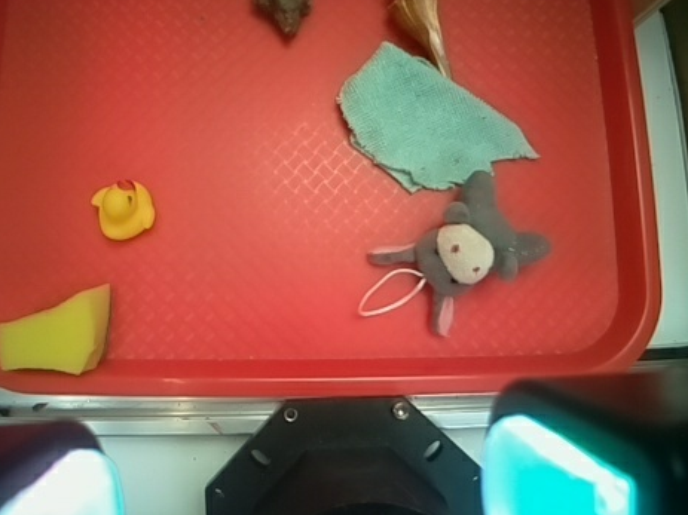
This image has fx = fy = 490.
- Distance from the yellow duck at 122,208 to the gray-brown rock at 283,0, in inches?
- around 5.9in
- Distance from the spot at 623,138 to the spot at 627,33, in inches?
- around 2.6in
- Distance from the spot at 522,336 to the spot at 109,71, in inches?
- around 11.7in
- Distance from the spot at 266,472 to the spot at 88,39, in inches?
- around 10.8in
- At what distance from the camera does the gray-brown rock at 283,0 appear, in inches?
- around 10.8in
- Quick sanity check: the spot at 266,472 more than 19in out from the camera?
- no
